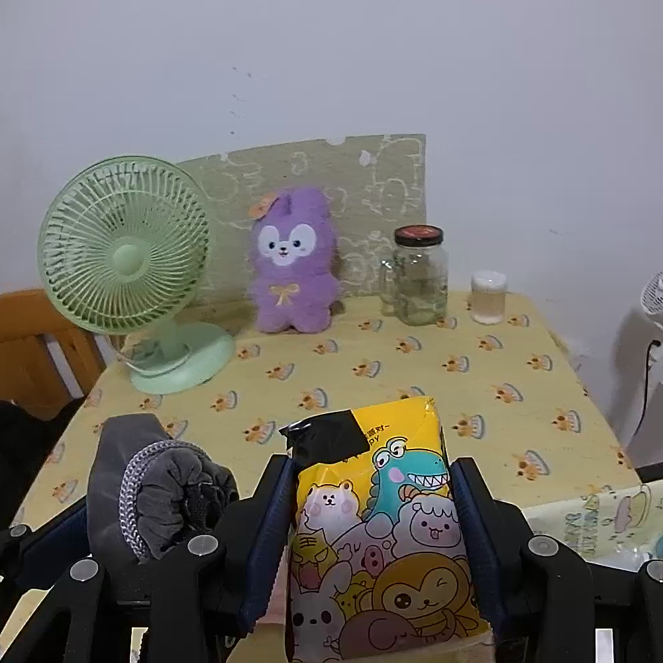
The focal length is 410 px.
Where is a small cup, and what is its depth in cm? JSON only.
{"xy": [489, 297], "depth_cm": 59.6}
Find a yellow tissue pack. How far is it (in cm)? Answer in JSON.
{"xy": [380, 541], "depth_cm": 9.2}
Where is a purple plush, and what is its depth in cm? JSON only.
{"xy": [293, 269], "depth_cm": 58.2}
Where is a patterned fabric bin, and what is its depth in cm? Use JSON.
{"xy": [658, 548], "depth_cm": 25.1}
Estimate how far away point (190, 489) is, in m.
0.107
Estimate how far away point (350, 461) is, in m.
0.110
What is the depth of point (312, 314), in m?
0.611
